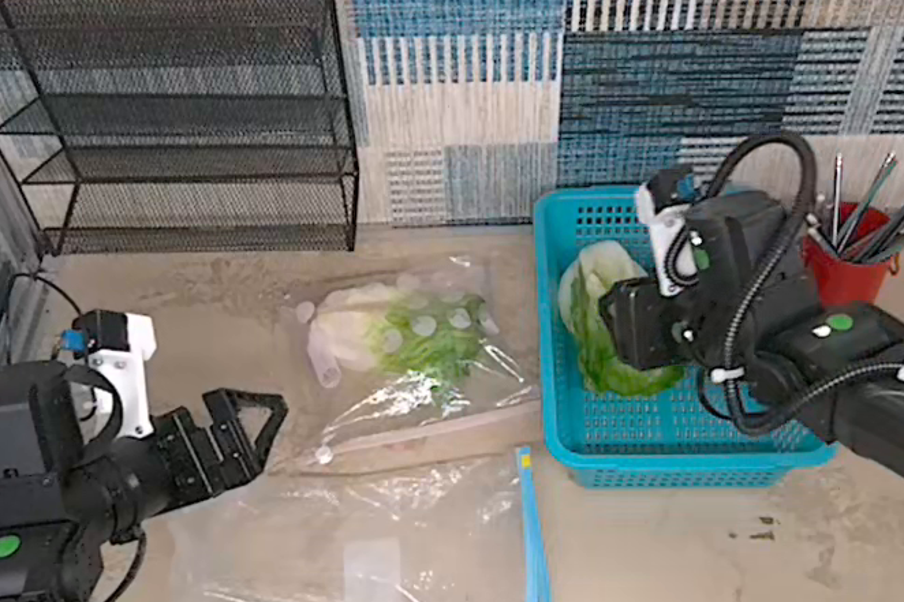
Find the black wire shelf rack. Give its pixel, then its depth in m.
(124, 88), 1.114 m
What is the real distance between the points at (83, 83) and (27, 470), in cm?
64.1
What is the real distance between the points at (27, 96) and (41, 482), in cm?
64.5
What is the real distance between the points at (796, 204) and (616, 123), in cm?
53.7
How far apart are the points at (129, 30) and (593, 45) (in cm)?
47.7
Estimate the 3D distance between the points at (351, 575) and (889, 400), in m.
0.549
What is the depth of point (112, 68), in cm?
109.0
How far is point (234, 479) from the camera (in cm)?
70.5
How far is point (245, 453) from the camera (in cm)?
69.8
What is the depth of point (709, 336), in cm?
71.7
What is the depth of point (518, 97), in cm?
113.2
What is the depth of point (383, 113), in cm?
114.5
